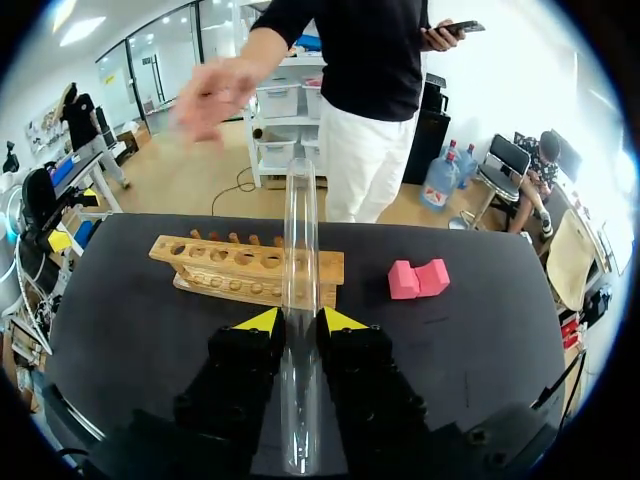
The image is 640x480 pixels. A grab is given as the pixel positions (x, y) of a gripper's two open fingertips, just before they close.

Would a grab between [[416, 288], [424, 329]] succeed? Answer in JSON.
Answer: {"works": false, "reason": "finger_hits_object"}

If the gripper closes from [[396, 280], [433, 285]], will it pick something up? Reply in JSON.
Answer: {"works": false, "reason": "too_narrow"}

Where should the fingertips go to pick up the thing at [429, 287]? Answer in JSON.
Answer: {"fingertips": [[411, 265], [419, 302]]}

